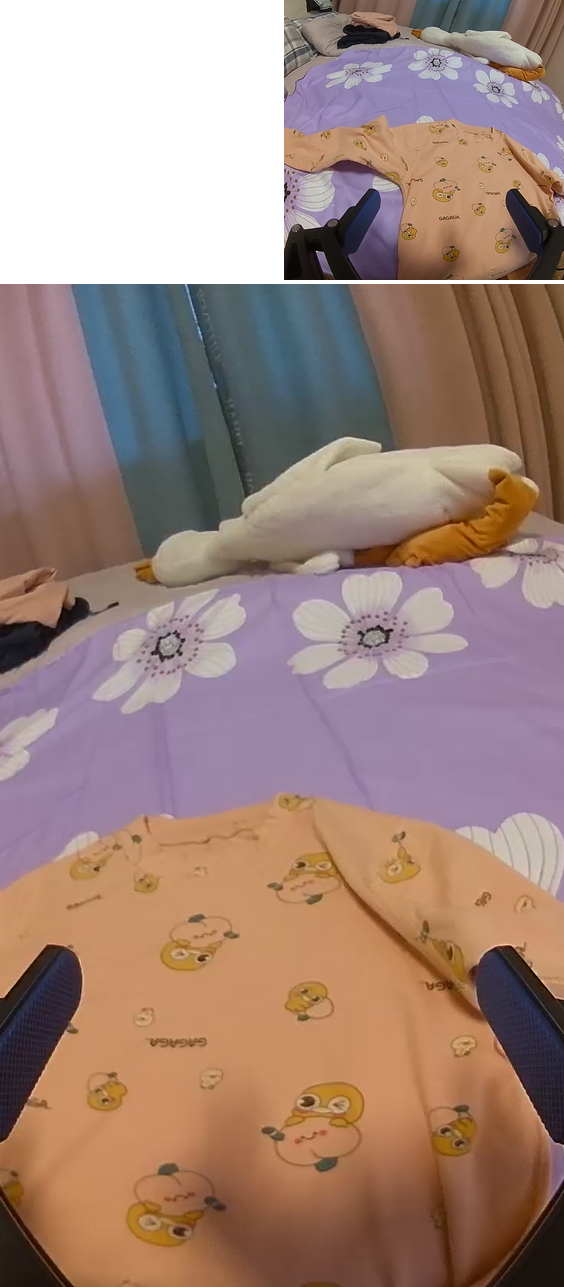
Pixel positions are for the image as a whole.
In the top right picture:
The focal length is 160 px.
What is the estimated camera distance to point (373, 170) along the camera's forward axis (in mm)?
248

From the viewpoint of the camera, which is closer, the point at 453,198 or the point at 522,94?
the point at 453,198

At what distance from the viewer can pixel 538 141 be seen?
1.352 ft

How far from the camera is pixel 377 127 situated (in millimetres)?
283

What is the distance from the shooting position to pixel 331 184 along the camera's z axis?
0.205 m

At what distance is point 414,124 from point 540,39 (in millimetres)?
1689

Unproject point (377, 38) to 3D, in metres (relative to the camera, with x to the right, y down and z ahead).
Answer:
(-0.241, -0.488, 0.611)

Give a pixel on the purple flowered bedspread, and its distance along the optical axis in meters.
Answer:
(394, 93), 0.436 meters

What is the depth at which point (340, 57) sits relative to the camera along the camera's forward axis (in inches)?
22.89

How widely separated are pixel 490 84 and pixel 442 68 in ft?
0.764

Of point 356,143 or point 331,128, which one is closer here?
point 356,143

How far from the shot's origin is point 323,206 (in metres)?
0.184

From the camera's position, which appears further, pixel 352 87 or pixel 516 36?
pixel 516 36

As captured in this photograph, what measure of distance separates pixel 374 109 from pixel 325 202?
0.247 m

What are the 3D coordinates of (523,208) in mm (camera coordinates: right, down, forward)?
(59, 42, 74)

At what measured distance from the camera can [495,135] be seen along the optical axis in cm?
36.7

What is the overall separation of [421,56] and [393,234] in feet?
2.160

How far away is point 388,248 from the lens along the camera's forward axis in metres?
0.164
